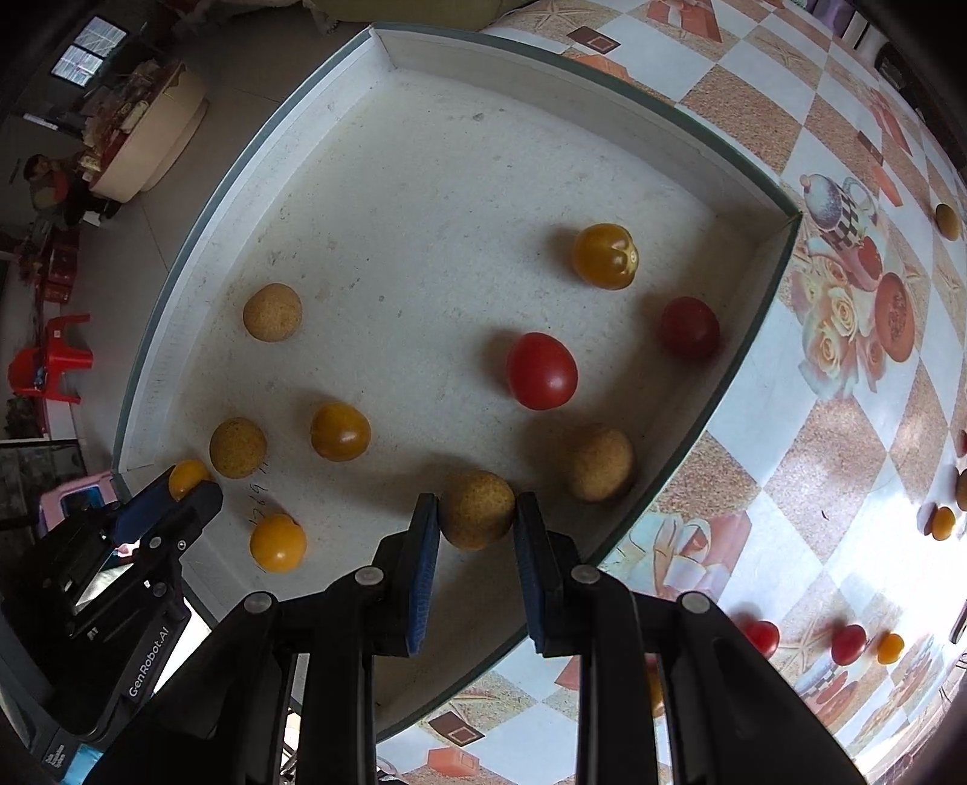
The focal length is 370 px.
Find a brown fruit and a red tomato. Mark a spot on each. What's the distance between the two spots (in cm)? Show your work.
Brown fruit: at (478, 500), depth ≈ 10.7 cm
Red tomato: at (542, 369), depth ≈ 10.8 cm
Gap across the image ≈ 4.3 cm
Depth gap = 10.8 − 10.7 = 0.1 cm
Total distance = √(gap across the image² + depth gap²) = √(4.3² + 0.1²) = 4.3 cm
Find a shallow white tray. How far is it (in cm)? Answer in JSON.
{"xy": [421, 186], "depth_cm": 13.3}
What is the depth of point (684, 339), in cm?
10.6
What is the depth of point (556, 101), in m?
0.11
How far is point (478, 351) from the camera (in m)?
0.13
